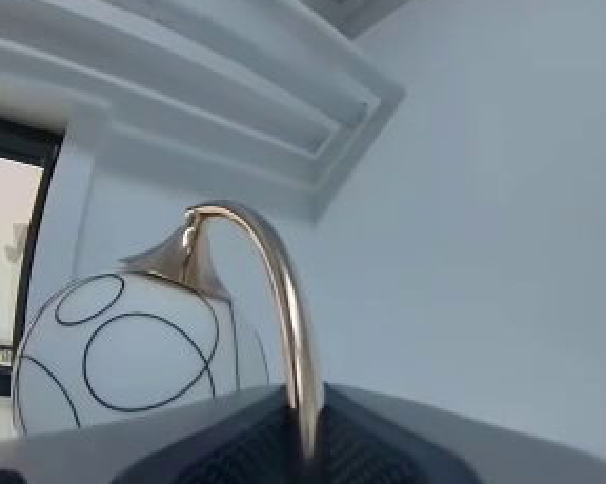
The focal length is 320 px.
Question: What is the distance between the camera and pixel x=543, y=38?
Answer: 28.5 in

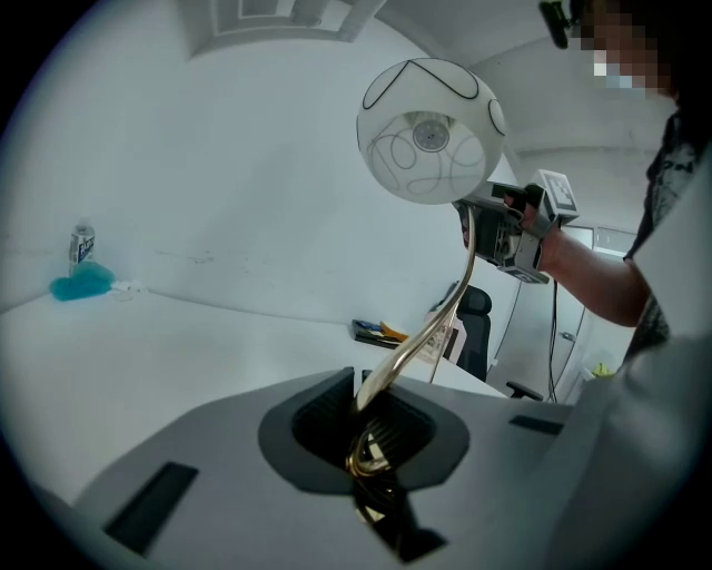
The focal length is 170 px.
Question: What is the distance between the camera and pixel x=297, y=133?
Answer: 16.0 in

